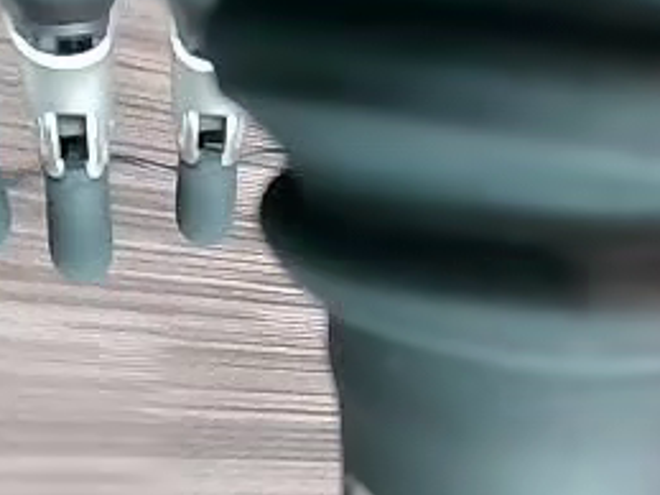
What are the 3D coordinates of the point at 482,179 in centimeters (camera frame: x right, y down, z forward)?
(1.1, -0.4, 6.1)

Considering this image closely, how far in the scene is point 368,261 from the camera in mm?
66

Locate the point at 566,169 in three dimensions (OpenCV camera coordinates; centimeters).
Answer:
(1.6, -0.5, 6.0)

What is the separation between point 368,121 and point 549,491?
0.035m

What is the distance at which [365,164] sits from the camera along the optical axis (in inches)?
2.54

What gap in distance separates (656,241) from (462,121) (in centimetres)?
1.8

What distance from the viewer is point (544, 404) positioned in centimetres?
6.5

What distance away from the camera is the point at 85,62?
0.164 m

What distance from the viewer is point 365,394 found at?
0.240ft

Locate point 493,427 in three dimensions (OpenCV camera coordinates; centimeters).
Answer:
(1.4, 1.5, 6.7)

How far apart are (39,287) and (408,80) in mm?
551

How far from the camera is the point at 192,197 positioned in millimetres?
164

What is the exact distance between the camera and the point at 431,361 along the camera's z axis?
0.222 ft

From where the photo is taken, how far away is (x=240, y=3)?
69 mm

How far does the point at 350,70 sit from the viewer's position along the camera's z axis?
6.3cm
